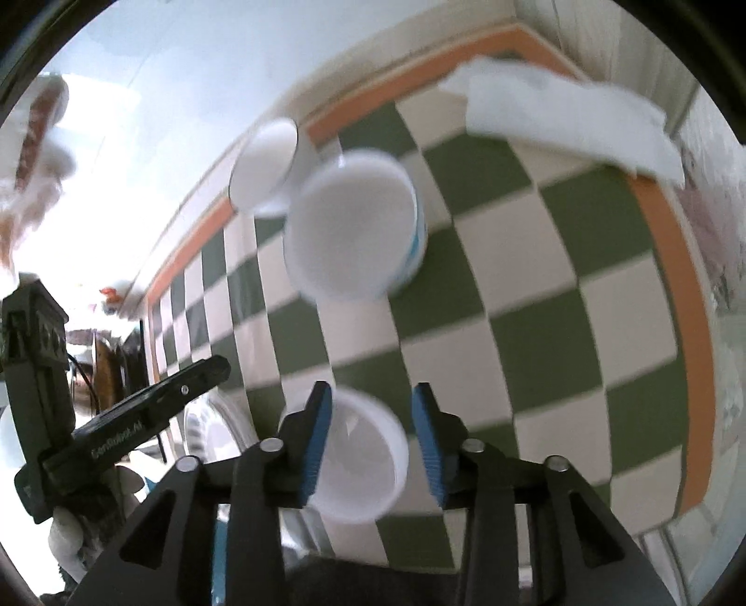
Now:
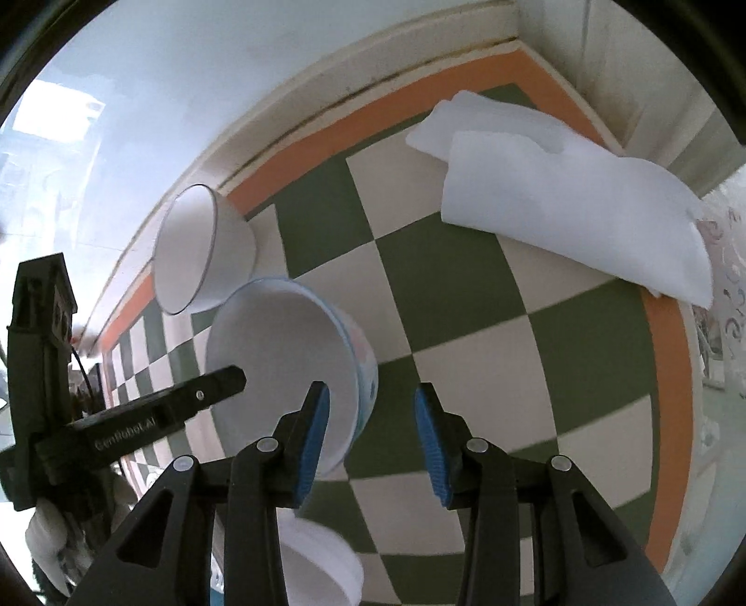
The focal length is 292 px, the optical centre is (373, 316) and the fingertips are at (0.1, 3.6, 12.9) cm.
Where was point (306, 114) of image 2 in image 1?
[362, 76]
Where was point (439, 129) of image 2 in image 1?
[461, 78]
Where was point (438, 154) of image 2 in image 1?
[461, 93]
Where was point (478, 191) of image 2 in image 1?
[490, 111]
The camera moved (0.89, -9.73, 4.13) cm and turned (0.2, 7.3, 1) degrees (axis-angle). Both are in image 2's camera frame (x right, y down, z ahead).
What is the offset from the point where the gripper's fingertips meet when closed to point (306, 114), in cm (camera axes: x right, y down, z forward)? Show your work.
Same point in image 1: (362, 76)
Lens distortion: too large to triangulate
Estimated depth ≈ 21.3 cm
Right of the camera ≈ -6.1 cm
Down from the camera ≈ -18.4 cm
Offset = (right, down, depth) − fingertips = (-6.1, -18.4, 21.3) − (0.1, 3.6, 12.9) = (-6.2, -22.0, 8.4) cm
Would the fingertips close on that exact spot? no
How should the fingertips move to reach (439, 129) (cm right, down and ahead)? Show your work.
Same point in image 1: (461, 78)
Lens distortion: too large to triangulate
Estimated depth ≈ 16.5 cm
Right of the camera ≈ 4.5 cm
Down from the camera ≈ -12.8 cm
Offset = (right, down, depth) − fingertips = (4.5, -12.8, 16.5) − (0.1, 3.6, 12.9) = (4.4, -16.4, 3.6) cm
Would the fingertips close on that exact spot? no
